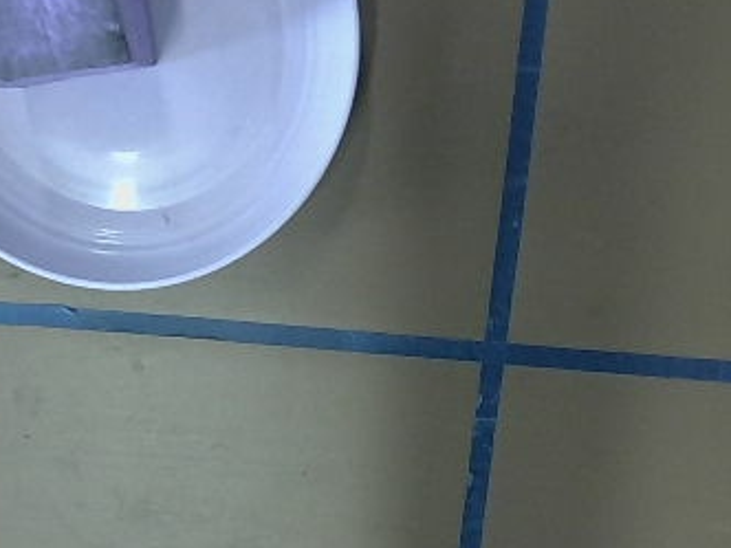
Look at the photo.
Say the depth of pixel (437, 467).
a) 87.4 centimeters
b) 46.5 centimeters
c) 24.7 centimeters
b) 46.5 centimeters

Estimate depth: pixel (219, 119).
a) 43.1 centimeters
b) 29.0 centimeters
a) 43.1 centimeters

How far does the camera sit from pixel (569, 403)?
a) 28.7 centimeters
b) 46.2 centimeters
b) 46.2 centimeters

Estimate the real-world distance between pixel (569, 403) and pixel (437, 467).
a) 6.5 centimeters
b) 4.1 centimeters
a) 6.5 centimeters

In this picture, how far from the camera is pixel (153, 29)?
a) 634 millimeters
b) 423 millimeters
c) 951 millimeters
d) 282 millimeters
b) 423 millimeters

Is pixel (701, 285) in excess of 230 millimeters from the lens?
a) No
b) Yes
b) Yes

